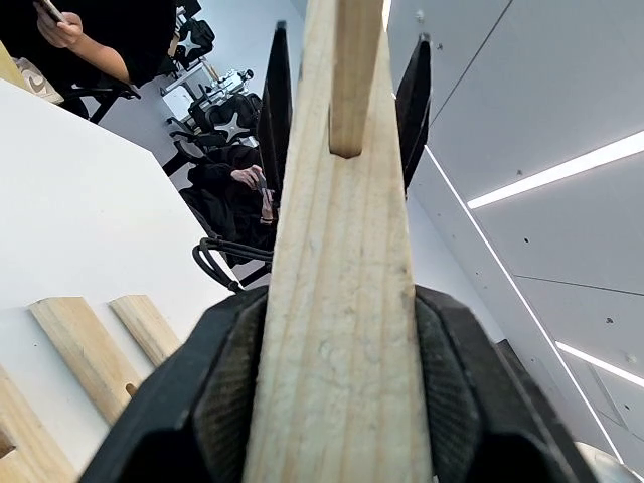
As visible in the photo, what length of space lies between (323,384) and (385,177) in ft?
0.21

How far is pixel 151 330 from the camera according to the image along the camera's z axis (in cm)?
33.3

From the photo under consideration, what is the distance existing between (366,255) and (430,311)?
24 millimetres

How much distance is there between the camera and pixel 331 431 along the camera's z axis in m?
0.07

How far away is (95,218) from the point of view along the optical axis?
393 mm

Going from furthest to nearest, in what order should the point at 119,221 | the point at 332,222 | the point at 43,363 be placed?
the point at 119,221 > the point at 43,363 > the point at 332,222

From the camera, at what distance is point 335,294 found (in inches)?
3.17

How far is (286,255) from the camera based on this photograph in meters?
0.09

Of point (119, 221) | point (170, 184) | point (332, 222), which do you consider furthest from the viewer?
point (170, 184)

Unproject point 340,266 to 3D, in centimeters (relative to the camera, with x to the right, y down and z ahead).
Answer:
(0.2, 0.0, 8.5)

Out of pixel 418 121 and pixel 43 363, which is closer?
pixel 418 121

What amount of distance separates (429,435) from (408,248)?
0.154 feet

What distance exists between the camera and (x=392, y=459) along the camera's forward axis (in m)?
0.07

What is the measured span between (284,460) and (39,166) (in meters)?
0.47

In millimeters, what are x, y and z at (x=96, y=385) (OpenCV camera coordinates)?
(-198, 100, 255)

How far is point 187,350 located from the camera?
6.2 cm

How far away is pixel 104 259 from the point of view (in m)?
0.36

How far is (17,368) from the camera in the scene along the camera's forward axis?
221 mm

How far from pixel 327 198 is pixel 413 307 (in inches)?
1.65

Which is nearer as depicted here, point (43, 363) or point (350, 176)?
point (350, 176)

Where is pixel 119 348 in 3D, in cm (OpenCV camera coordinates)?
(-20.1, 7.8, 28.8)

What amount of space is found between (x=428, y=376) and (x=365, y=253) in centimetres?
3.6

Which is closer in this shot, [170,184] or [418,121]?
[418,121]
